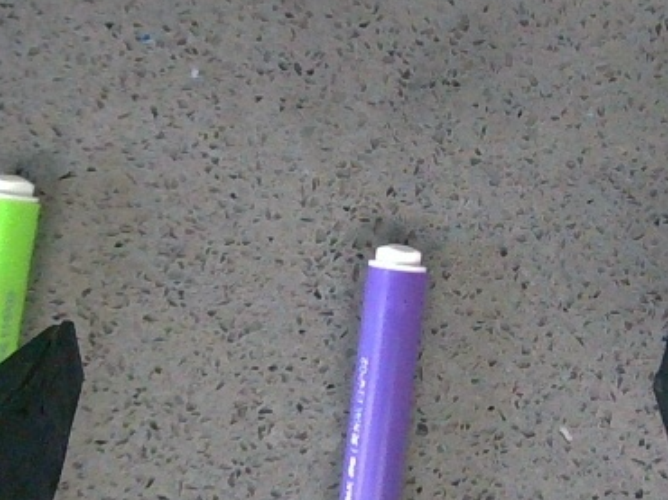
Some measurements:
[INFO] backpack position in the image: Can't see any backpack.
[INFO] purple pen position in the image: (376, 426)
